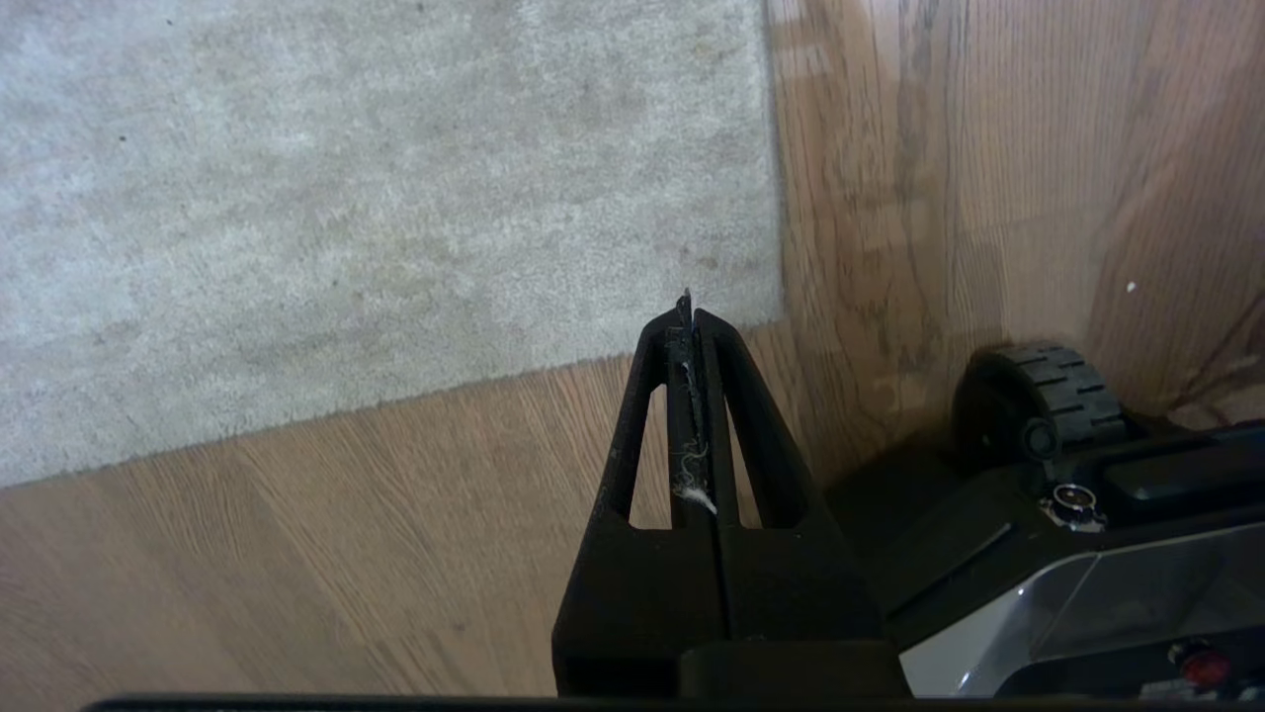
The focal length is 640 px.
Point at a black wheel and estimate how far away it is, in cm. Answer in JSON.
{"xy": [1034, 401], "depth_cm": 48.4}
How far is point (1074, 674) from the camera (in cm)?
39.8
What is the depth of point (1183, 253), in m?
0.541
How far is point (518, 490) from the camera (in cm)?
60.4
